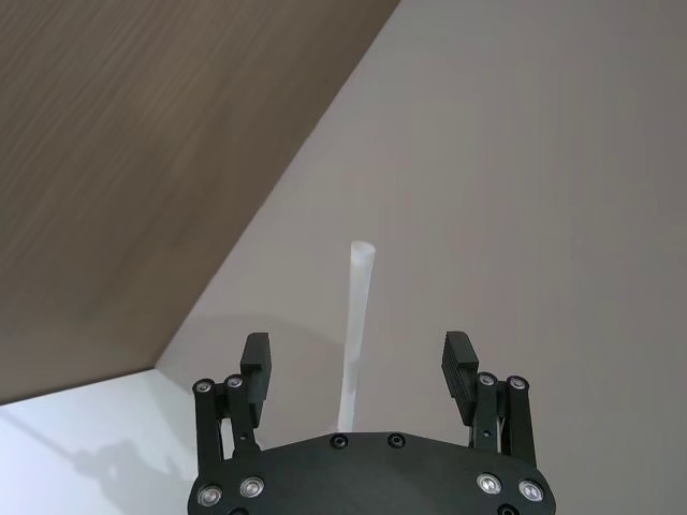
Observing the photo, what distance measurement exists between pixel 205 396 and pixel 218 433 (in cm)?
1.5

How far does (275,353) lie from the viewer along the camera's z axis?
2.613 feet

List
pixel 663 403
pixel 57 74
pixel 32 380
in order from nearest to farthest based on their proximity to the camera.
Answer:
pixel 57 74 → pixel 32 380 → pixel 663 403

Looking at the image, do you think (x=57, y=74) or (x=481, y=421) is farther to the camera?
(x=57, y=74)

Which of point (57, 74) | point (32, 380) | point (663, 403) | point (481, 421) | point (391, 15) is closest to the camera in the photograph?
point (481, 421)

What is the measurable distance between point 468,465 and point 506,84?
73.4 centimetres

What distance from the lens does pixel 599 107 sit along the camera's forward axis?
0.689 metres

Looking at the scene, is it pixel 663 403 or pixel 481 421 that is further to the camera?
pixel 663 403

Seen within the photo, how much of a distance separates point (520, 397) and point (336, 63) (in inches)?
27.59

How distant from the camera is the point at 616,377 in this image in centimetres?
67.0

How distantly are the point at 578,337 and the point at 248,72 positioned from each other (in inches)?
25.07

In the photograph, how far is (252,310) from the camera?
81.0cm

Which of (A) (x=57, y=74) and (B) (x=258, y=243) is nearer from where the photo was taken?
(A) (x=57, y=74)

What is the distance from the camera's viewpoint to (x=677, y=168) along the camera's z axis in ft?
2.182

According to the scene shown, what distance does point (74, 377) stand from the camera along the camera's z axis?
59.4cm

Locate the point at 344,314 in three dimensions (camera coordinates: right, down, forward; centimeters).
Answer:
(0.3, 10.1, 77.7)

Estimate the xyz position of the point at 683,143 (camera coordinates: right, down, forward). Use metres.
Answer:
(0.542, -0.185, 0.665)

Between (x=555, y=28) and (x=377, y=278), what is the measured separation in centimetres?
52.0

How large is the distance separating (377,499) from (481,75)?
2.482ft

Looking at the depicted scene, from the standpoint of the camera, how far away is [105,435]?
561mm

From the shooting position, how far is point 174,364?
822mm

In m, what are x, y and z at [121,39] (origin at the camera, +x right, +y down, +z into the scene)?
(-0.187, -0.187, 0.354)

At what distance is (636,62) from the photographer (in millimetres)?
682
